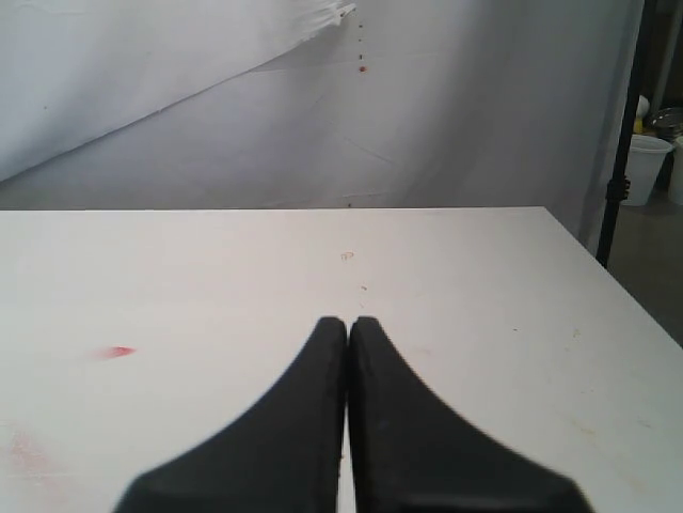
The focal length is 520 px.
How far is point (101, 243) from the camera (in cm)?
60.6
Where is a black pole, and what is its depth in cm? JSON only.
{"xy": [617, 186], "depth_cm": 95.4}
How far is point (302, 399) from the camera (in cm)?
8.0
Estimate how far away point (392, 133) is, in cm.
97.2
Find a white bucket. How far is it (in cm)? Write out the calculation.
Position in the image: (648, 150)
Endpoints: (639, 206), (652, 137)
Size in pixels = √((652 − 639)² + (206 − 137)²) = 70 px
True size ≈ 36.1 cm
Distance = focal length × true size / size in pixels = 520 × 36.1 / 70 = 268.2 cm
